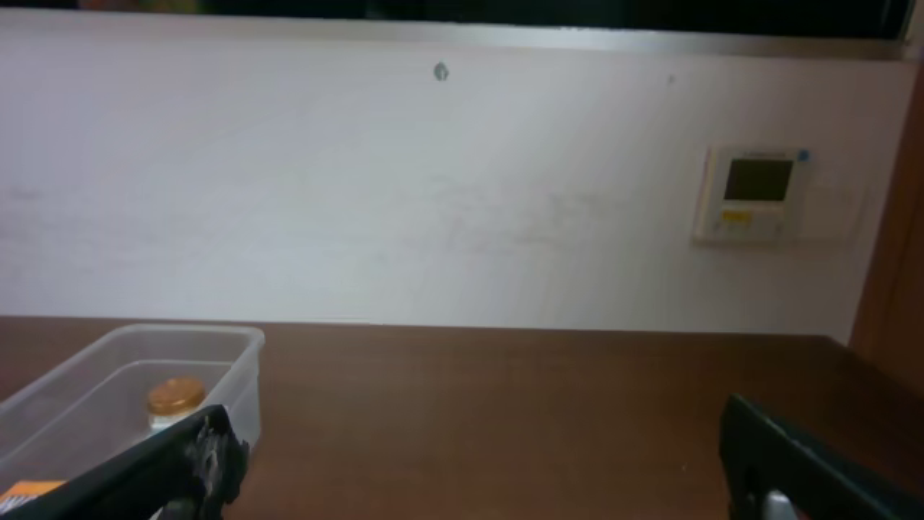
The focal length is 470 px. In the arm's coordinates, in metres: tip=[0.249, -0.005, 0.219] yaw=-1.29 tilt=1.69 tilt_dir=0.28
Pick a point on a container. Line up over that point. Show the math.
Container: at (75, 418)
Spot straight below the gripper: below the picture
Gap right in the picture ≈ -0.287 m
Gap up in the picture ≈ 0.219 m
Picture right, in the arm's axes = (cos(yaw), sin(yaw)) = (cos(-1.29), sin(-1.29)) = (0.277, -0.961)
Picture up, in the arm's axes = (-sin(yaw), cos(yaw)) = (0.961, 0.277)
Move = gap right × picture right + gap up × picture up = -0.287 × (0.277, -0.961) + 0.219 × (0.961, 0.277) = (0.131, 0.336) m
Target = tip + move = (0.249, -0.005) + (0.131, 0.336) = (0.380, 0.331) m
Distance to move = √(0.131² + 0.336²) = 0.361 m
Lined up before the move (within 0.02 m)? 0.361 ≥ 0.02, so no
